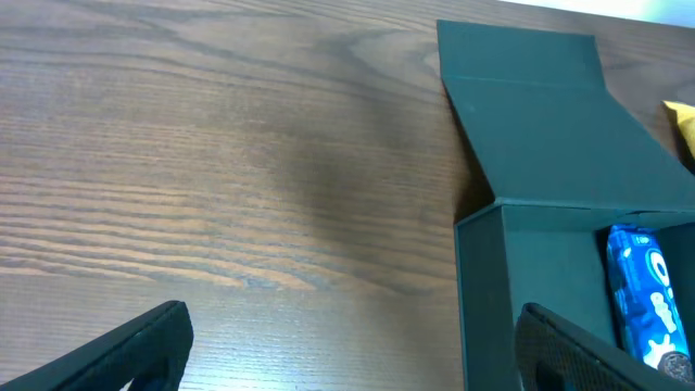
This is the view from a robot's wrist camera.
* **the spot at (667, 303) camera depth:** 29.3 centimetres
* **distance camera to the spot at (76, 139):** 31.8 centimetres
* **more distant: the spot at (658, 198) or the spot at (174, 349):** the spot at (658, 198)
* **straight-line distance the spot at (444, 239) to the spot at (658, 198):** 17.2 centimetres
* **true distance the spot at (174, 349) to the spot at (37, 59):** 39.5 centimetres
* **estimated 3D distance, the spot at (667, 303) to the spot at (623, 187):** 10.6 centimetres
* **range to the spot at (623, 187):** 28.6 centimetres
